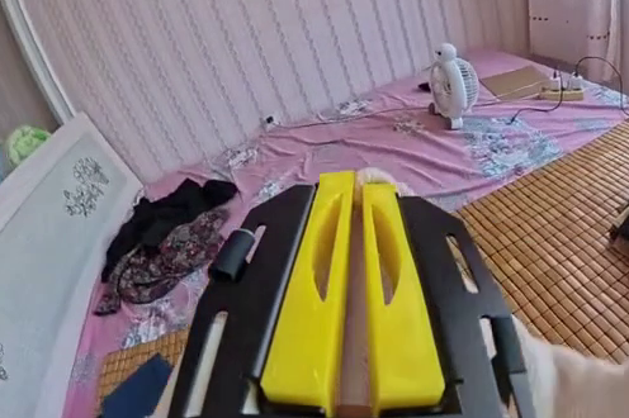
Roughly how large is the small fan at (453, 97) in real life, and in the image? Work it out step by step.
Real size ≈ 36.1 cm
Endpoints: (453, 47), (453, 129)
Size in pixels = 129 - 47 = 82 px
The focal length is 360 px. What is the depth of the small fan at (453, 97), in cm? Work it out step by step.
Depth = focal length * real size / size in pixels = 360 * 36.1 / 82 = 158.5 cm
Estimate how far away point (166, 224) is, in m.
1.388
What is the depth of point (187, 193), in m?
1.643
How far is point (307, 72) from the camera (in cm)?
210.4
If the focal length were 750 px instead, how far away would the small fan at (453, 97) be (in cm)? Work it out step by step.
Depth = focal length * real size / size in pixels = 750 * 36.1 / 82 = 330.2 cm
